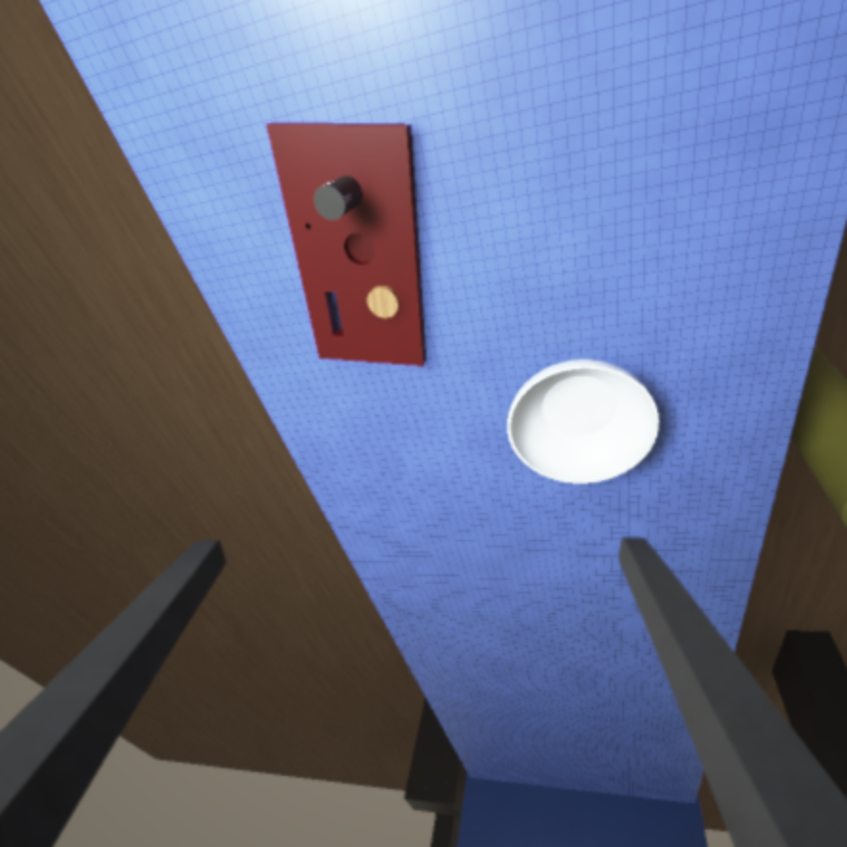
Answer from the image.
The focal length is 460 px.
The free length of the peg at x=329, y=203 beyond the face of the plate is 4.1 centimeters.
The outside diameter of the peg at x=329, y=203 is 2.3 centimeters.
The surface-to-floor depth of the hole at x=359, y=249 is 1.0 centimeters.
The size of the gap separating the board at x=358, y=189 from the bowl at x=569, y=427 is 9.7 centimeters.
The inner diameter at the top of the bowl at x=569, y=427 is 13.7 centimeters.
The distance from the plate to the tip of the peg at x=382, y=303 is 0.6 centimeters.
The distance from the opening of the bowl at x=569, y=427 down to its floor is 3.8 centimeters.
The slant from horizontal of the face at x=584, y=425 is 1°.
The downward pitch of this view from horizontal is 51°.
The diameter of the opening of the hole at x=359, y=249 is 2.7 centimeters.
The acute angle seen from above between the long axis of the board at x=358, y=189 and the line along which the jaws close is 90°.
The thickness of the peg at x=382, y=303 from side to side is 2.8 centimeters.
